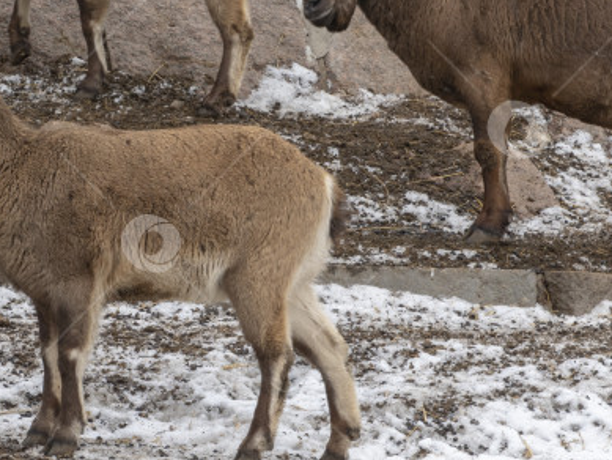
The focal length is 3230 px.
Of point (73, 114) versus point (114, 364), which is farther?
point (73, 114)

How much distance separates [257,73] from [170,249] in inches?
348

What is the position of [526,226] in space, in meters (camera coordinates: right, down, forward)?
(1.15, -0.02, 16.97)

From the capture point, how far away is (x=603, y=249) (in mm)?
15923

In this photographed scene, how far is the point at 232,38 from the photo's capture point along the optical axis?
18.4 meters

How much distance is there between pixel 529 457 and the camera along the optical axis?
37.6ft

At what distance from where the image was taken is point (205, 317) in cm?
1406

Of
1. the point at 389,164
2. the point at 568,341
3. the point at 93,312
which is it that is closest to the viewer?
the point at 93,312

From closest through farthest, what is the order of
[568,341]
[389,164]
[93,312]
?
[93,312]
[568,341]
[389,164]

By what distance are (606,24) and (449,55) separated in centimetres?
94

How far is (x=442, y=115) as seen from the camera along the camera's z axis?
19.7m

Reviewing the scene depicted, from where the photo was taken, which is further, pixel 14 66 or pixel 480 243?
pixel 14 66

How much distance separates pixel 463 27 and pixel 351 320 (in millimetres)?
2536

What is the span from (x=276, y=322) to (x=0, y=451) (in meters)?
1.05

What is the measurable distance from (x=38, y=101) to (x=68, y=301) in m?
7.17

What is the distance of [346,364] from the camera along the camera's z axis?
11608 mm

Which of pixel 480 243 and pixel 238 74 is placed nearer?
pixel 480 243

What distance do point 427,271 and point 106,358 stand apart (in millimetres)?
2170

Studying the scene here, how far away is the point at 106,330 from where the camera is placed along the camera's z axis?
13712 millimetres

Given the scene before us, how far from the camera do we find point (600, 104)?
51.4 feet

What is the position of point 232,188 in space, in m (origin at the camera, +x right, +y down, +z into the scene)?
(-0.26, -0.15, 11.36)

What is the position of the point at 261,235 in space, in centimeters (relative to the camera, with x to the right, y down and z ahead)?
(-15, 2, 1126)

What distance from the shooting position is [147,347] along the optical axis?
13.3m
